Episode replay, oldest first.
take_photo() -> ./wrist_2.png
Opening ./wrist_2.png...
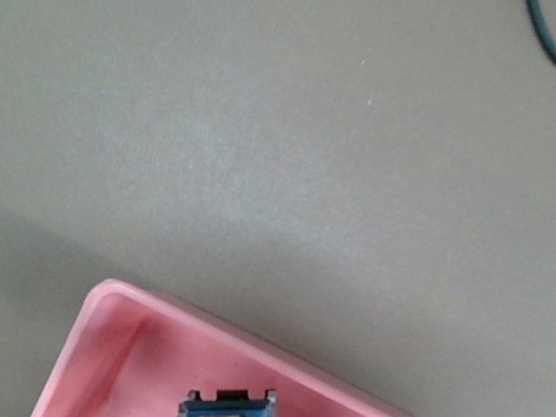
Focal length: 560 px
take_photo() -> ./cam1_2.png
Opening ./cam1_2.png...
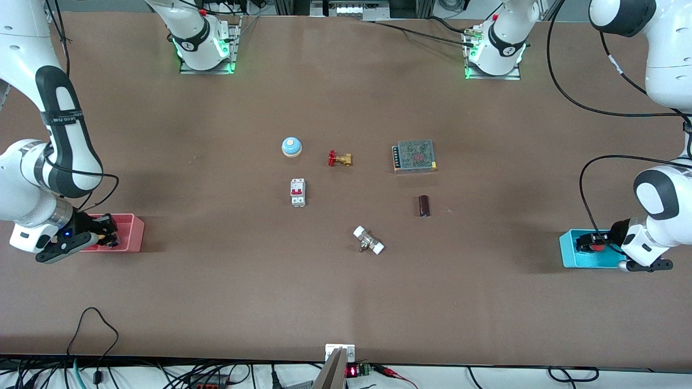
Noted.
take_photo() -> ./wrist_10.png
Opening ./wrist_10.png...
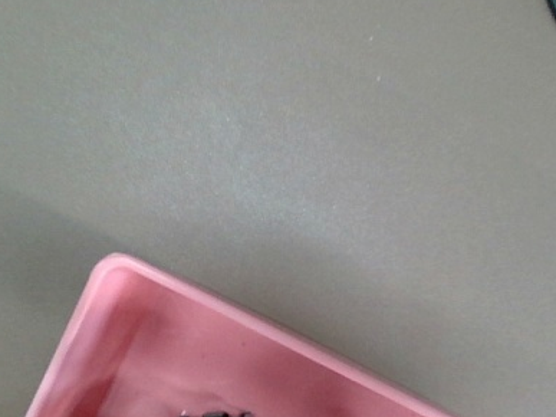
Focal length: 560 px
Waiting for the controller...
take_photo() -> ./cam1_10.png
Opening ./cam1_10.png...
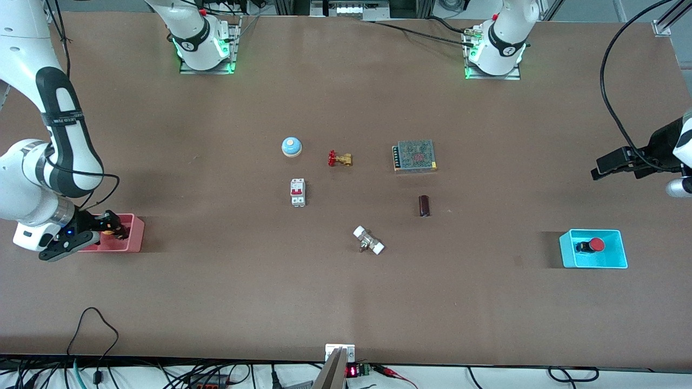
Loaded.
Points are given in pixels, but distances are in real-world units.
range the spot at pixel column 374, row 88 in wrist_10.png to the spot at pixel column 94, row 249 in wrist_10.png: 130 mm.
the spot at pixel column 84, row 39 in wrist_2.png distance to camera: 229 mm.
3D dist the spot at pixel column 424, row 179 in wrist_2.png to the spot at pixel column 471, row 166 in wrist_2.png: 20 mm.
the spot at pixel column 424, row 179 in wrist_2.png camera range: 231 mm.
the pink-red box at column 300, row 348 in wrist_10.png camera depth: 176 mm.
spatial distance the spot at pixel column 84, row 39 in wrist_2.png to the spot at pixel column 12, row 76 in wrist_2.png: 33 mm.
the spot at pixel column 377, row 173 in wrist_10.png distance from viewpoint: 228 mm.
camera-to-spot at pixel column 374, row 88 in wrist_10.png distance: 230 mm.
